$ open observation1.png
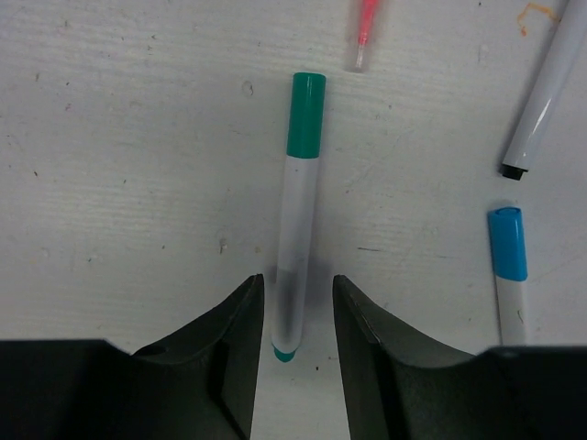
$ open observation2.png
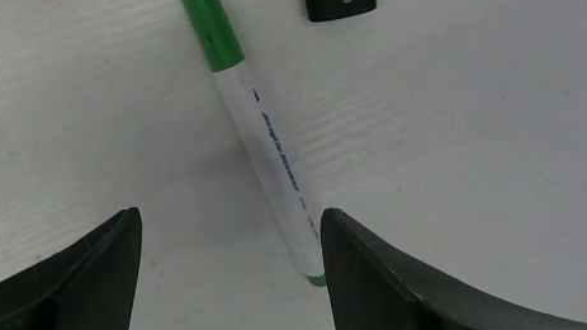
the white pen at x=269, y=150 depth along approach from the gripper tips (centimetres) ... 4
